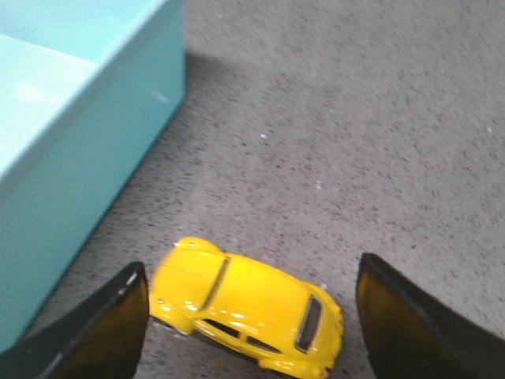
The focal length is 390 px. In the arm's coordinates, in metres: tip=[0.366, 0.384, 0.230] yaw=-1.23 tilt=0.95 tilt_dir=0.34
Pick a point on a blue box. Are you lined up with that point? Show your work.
Blue box: pixel (99, 92)
Spot straight below the gripper: (261, 340)
Offset right in the picture ≈ -0.073 m
Offset up in the picture ≈ 0.097 m
Picture right, in the arm's axes = (cos(yaw), sin(yaw)) = (cos(-1.23), sin(-1.23)) = (0.334, -0.942)
Picture up, in the arm's axes = (-sin(yaw), cos(yaw)) = (0.942, 0.334)
Move = offset right × picture right + offset up × picture up = -0.073 × (0.334, -0.942) + 0.097 × (0.942, 0.334) = (0.067, 0.101) m
New position = tip + move = (0.366, 0.384) + (0.067, 0.101) = (0.433, 0.485) m
Length of the move = √(0.067² + 0.101²) = 0.121 m
Lined up (within 0.02 m)? 0.121 ≥ 0.02, so no
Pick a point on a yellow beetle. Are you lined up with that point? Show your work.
Yellow beetle: pixel (278, 319)
Spot straight below the gripper: (261, 340)
Offset right in the picture ≈ 0.007 m
Offset up in the picture ≈ 0.008 m
Picture right, in the arm's axes = (cos(yaw), sin(yaw)) = (cos(-1.23), sin(-1.23)) = (0.334, -0.942)
Picture up, in the arm's axes = (-sin(yaw), cos(yaw)) = (0.942, 0.334)
Move = offset right × picture right + offset up × picture up = 0.007 × (0.334, -0.942) + 0.008 × (0.942, 0.334) = (0.010, -0.004) m
New position = tip + move = (0.366, 0.384) + (0.010, -0.004) = (0.376, 0.380) m
Length of the move = √(0.010² + (-0.004)²) = 0.011 m
Lined up (within 0.02 m)? 0.011 < 0.02, so yes
